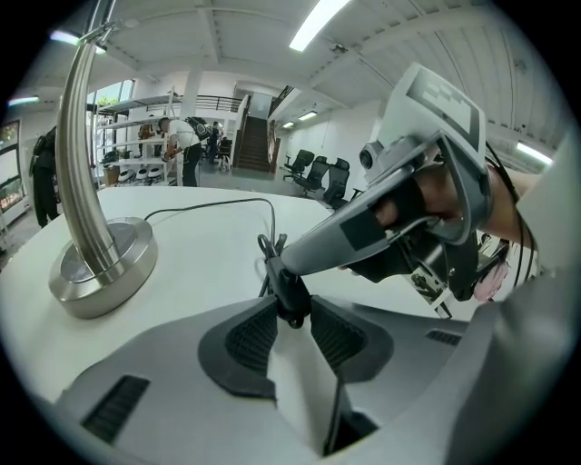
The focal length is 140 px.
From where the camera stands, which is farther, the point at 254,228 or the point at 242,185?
the point at 242,185

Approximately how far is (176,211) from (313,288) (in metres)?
0.305

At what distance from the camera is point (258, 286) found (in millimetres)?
156

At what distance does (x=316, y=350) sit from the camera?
108mm

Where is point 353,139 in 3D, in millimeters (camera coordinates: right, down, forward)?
(1484, -2172, 2770)

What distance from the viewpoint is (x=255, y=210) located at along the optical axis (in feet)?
1.057

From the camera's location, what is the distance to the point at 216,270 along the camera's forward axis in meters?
0.158

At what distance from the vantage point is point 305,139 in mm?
4738

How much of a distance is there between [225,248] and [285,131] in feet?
21.940

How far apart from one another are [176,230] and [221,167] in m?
4.064

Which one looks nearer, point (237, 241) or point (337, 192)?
point (237, 241)

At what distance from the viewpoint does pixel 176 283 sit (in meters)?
0.123

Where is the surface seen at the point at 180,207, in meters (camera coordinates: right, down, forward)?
(-0.250, -0.050, 0.255)

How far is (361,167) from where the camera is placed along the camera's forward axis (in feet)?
8.744

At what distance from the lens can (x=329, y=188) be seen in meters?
2.292

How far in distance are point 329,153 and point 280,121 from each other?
319.9 cm

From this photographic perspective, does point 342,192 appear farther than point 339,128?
No
